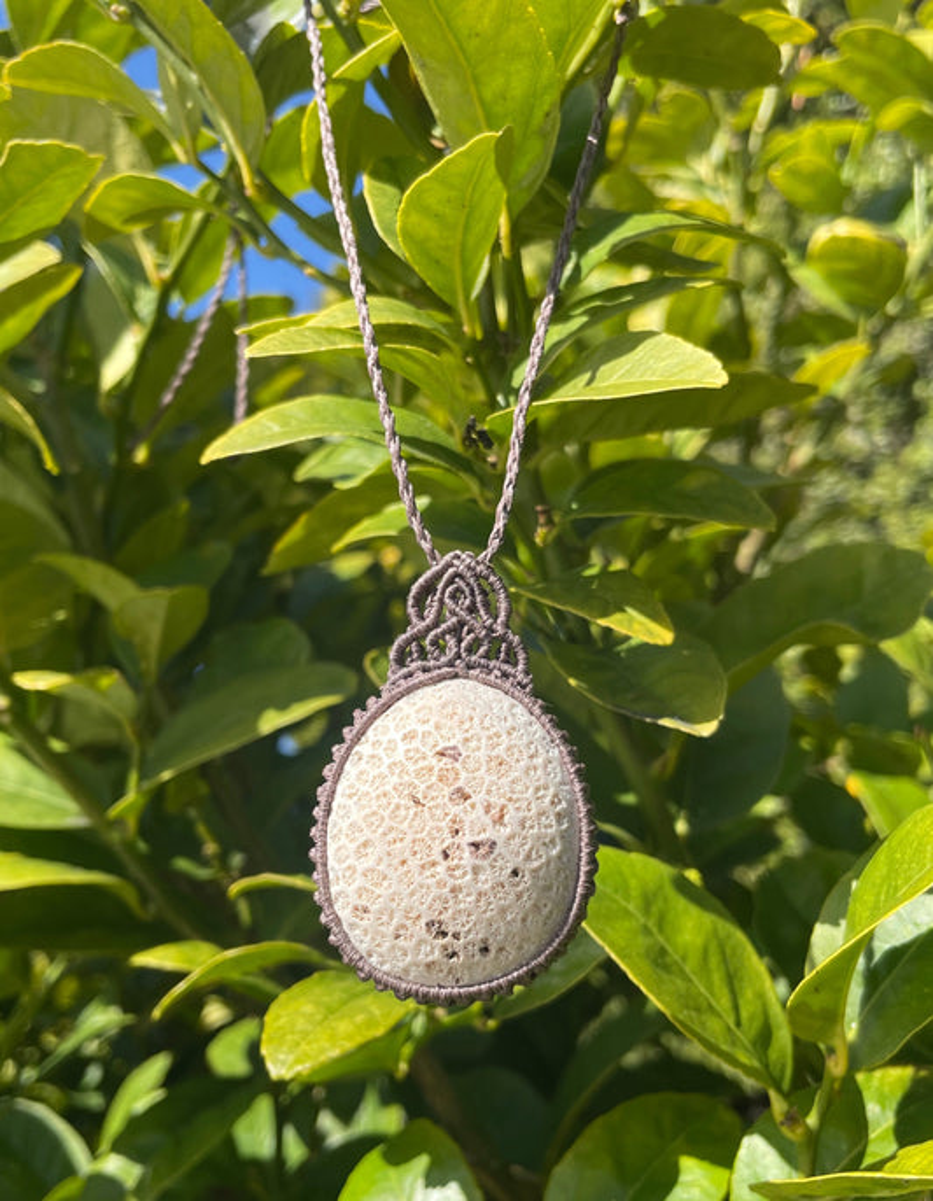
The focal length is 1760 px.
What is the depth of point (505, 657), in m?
0.270
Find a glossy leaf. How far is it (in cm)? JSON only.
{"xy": [655, 408], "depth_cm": 30.5}
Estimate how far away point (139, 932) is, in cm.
33.9
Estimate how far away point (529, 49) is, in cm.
27.1
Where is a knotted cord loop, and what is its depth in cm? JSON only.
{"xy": [459, 624], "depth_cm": 26.9}
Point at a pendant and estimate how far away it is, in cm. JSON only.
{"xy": [452, 807], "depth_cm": 24.9}
